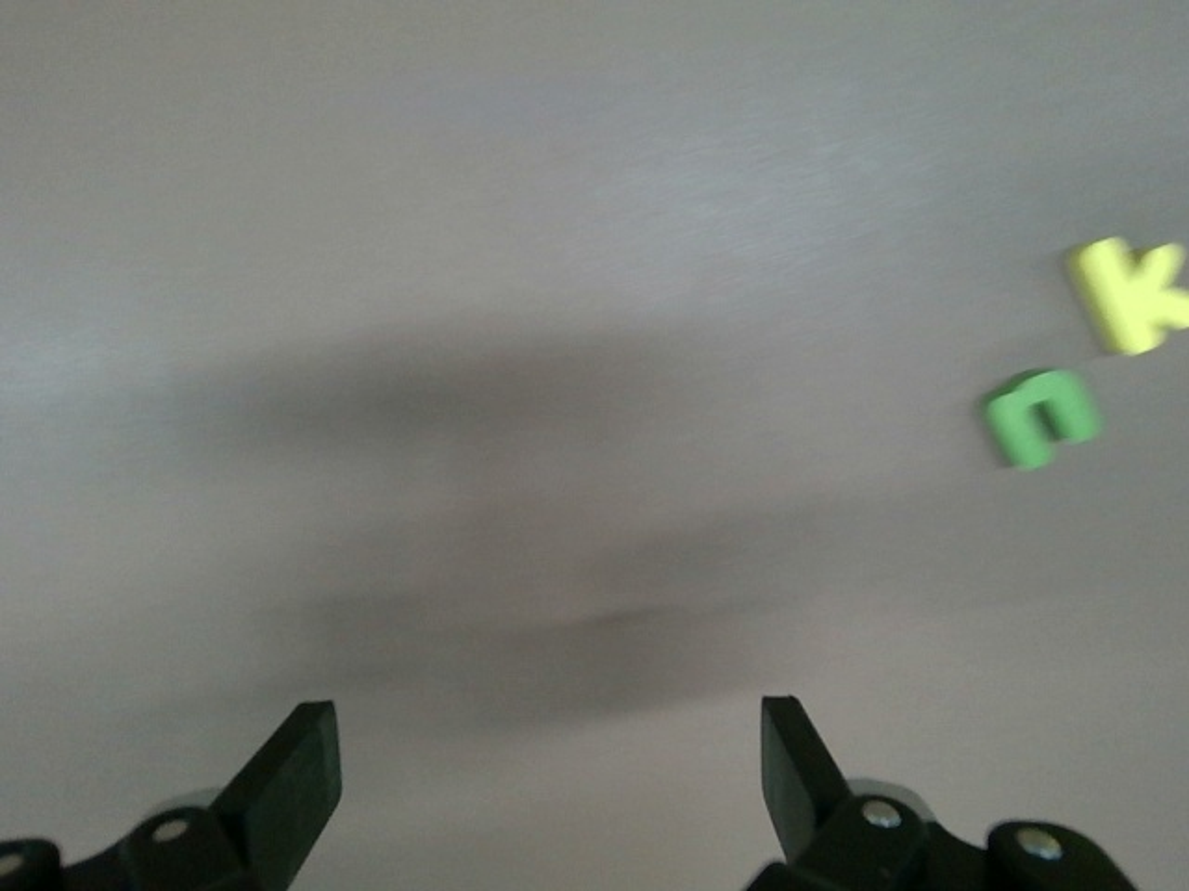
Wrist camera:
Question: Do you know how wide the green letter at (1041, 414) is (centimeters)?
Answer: 2.8 cm

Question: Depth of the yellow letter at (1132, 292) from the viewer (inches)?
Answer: 7.7 in

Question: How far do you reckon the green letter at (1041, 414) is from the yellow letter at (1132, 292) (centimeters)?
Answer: 4.0 cm

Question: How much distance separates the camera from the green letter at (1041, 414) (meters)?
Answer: 0.203 m

